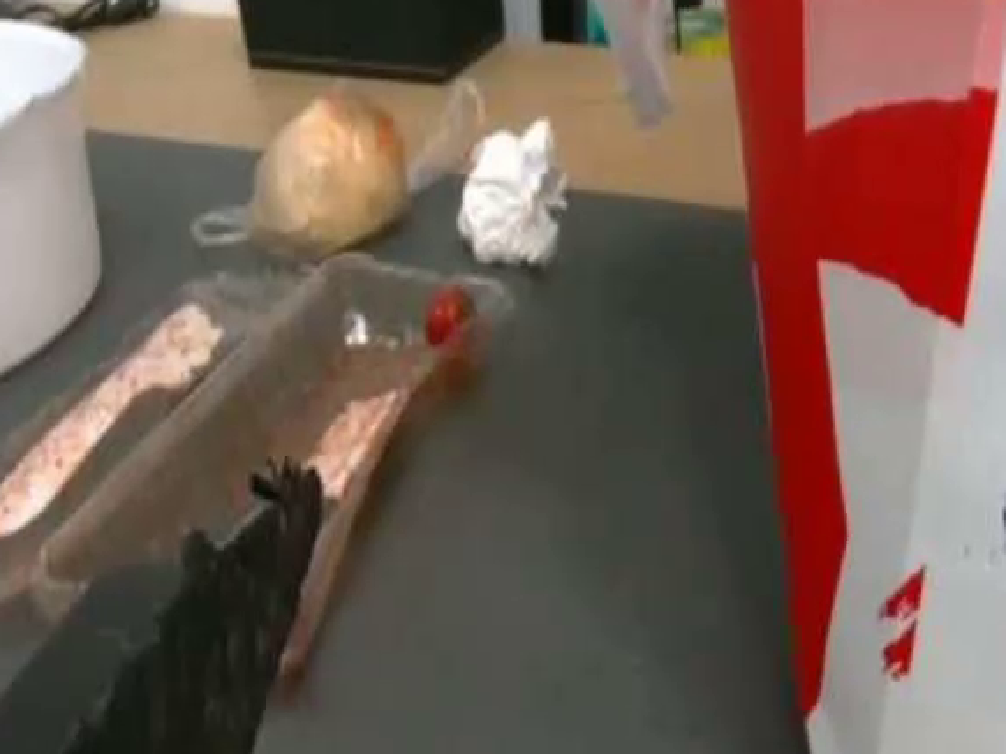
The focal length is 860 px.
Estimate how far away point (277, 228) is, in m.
0.483
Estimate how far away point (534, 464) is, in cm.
37.4
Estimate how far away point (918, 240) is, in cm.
16.6
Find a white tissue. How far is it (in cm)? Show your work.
Position in the image: (513, 187)
Opposite edges: (464, 191), (562, 191)
Size in the image = 562 - 464 = 98 px
Real size ~ 5.6 cm
Depth = focal length * real size / size in the image = 860 * 5.6 / 98 = 49.1 cm
